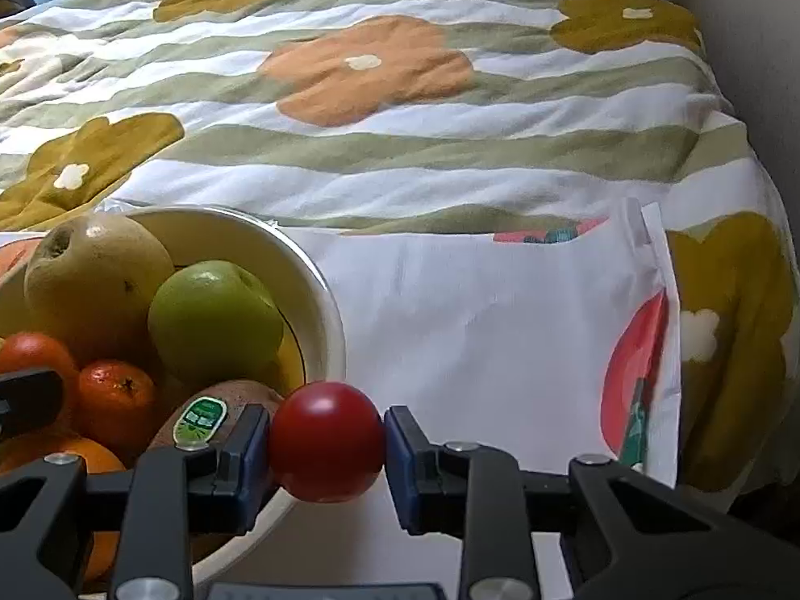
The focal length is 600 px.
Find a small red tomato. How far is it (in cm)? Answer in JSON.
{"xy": [324, 435], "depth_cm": 12.9}
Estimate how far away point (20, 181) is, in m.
0.785
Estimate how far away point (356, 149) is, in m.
0.666
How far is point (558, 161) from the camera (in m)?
0.584
